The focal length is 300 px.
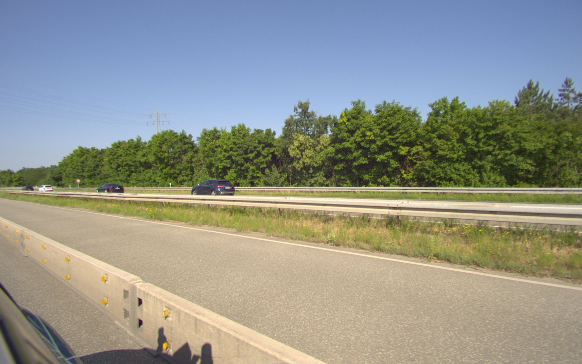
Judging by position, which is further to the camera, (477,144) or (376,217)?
(477,144)

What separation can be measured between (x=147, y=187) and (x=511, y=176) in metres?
51.6

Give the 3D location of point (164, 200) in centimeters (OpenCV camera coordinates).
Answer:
(-586, 92, 1447)

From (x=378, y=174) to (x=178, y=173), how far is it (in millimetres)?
35810

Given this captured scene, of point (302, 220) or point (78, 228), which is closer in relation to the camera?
point (302, 220)

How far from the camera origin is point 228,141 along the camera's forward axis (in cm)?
3937

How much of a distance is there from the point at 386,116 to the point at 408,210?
2027 cm

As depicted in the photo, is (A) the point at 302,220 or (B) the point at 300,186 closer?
(A) the point at 302,220

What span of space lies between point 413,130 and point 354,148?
4.99 m

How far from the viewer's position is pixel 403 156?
94.4ft

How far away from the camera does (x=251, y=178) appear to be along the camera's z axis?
37482mm

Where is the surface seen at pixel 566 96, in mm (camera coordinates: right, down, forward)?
(27971, -8239, 30267)

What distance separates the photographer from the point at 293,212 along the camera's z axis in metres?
11.0

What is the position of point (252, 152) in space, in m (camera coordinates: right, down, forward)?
(-4.43, -3.56, 38.96)

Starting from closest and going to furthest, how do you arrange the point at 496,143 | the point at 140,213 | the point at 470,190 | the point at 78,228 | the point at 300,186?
1. the point at 78,228
2. the point at 140,213
3. the point at 470,190
4. the point at 496,143
5. the point at 300,186

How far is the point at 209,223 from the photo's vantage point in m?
10.4

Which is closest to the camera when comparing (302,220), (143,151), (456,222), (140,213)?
(456,222)

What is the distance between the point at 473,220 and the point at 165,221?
10.3 m

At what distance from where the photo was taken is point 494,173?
21436 millimetres

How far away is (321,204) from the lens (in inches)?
337

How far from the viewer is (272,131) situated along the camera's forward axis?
124 feet

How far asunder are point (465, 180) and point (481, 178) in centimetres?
106

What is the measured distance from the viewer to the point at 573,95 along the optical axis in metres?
30.4
